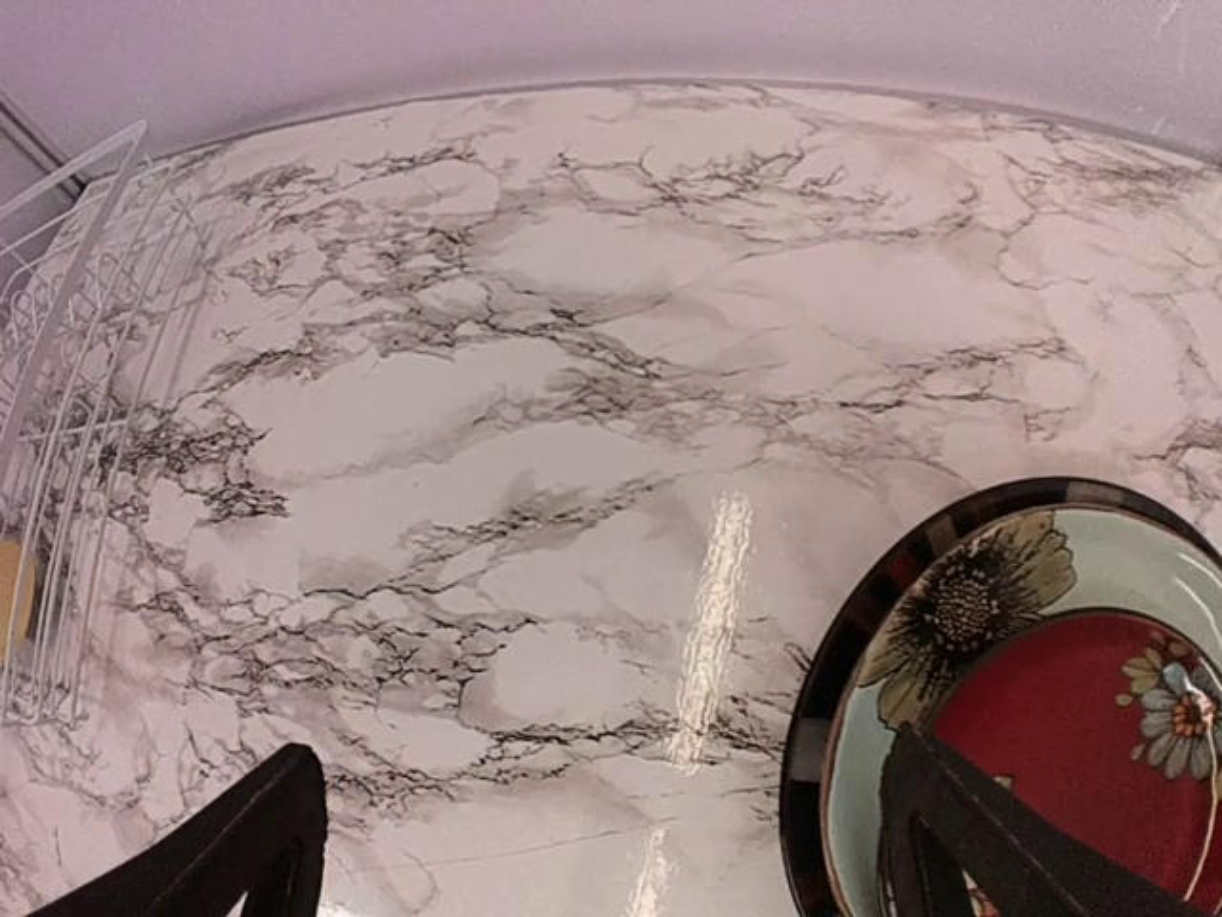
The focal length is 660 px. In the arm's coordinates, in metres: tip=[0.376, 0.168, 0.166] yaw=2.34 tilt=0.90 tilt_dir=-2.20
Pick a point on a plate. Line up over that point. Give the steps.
Plate: pixel (829, 673)
Going straight down, the gripper lands at: (685, 753)
Offset right in the picture ~ 0.053 m
Offset up in the picture ~ 0.025 m
Picture right, in the arm's axes = (cos(yaw), sin(yaw)) = (cos(2.34), sin(2.34)) = (-0.696, 0.718)
Picture up, in the arm's axes = (-sin(yaw), cos(yaw)) = (-0.718, -0.696)
Move = offset right * picture right + offset up * picture up = 0.053 * (-0.696, 0.718) + 0.025 * (-0.718, -0.696) = (-0.055, 0.021) m
Goal = tip + move = (0.376, 0.168) + (-0.055, 0.021) = (0.321, 0.189) m
Length of the move = sqrt((-0.055)**2 + 0.021**2) = 0.059 m
Lined up already (within 0.02 m)? 0.059 >= 0.02, so no
